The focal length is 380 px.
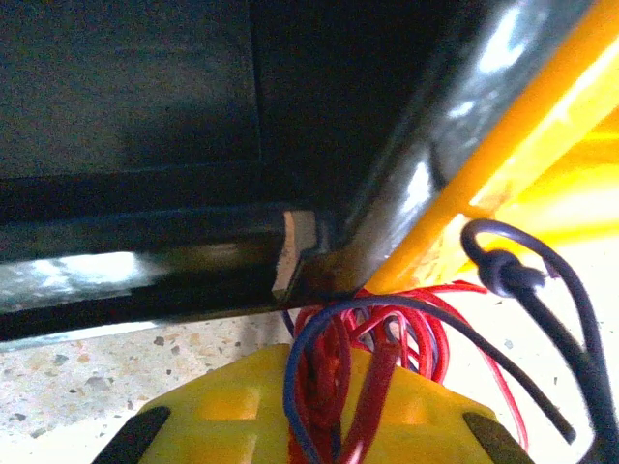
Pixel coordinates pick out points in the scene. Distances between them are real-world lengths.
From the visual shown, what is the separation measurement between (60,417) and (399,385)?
8.0 cm

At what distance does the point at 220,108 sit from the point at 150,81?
1.6cm

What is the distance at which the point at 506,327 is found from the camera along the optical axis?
0.124 meters

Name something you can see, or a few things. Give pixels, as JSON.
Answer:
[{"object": "dark blue cable", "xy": [502, 274]}]

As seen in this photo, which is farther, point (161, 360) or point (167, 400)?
point (161, 360)

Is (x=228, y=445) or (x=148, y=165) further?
(x=148, y=165)

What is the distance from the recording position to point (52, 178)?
0.080 meters

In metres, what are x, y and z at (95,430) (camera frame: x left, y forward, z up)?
(0.053, 0.091, -0.049)

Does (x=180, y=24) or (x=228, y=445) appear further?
(x=180, y=24)

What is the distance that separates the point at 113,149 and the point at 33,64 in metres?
0.021

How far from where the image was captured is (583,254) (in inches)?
5.06

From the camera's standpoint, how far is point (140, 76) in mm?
81

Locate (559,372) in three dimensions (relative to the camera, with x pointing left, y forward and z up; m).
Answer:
(-0.091, 0.135, -0.051)

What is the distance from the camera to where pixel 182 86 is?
0.275 feet

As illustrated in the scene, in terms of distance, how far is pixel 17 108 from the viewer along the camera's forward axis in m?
0.076

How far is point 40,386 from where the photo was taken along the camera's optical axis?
86mm

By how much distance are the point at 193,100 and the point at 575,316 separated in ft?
0.470

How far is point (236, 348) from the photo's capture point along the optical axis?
0.098m
